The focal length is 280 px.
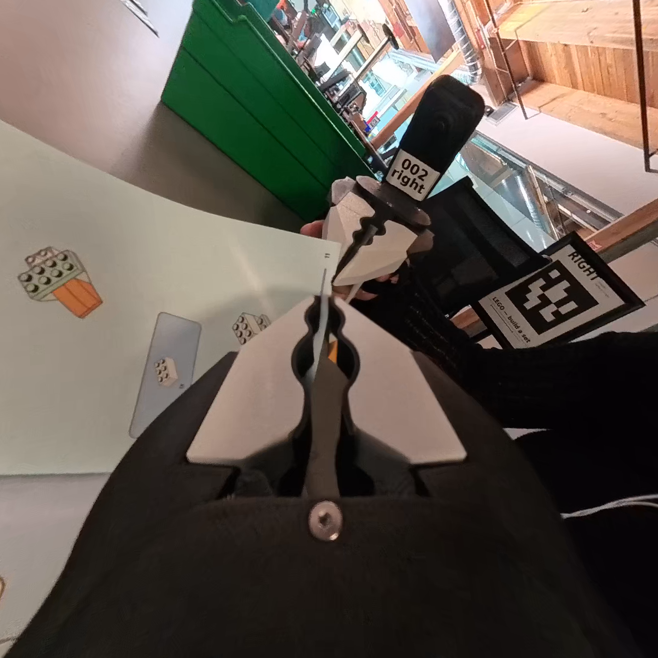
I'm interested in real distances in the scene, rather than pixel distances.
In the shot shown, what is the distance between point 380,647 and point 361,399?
0.154 ft

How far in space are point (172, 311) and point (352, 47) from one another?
6032 mm

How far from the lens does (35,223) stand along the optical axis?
110mm

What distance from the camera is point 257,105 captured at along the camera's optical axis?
0.899 ft

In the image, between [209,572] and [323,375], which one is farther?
[323,375]

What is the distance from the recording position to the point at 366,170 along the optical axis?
1.086 ft

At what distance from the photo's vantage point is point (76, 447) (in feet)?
0.29

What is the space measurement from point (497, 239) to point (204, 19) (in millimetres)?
877

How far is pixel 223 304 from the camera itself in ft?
0.48

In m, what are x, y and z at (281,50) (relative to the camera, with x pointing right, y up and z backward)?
(-0.066, 0.381, -0.386)

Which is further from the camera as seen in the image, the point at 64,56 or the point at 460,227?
the point at 460,227

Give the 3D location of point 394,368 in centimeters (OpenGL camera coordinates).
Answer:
(2.0, -1.2, -8.9)

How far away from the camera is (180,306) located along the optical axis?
0.460 feet

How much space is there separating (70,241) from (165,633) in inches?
5.44

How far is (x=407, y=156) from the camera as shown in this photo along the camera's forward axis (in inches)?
9.25

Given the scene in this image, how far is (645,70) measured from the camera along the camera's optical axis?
3.13 metres

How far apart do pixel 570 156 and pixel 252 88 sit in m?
5.51

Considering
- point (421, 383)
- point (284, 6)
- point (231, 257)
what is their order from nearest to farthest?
1. point (421, 383)
2. point (231, 257)
3. point (284, 6)

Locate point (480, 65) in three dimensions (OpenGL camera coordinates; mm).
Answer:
(2466, 4297, -4609)

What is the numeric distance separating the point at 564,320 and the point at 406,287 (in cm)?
69.8

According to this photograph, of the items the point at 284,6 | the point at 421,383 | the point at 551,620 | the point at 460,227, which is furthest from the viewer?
the point at 284,6

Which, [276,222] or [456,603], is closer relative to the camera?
[456,603]

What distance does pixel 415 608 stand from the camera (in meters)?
0.04
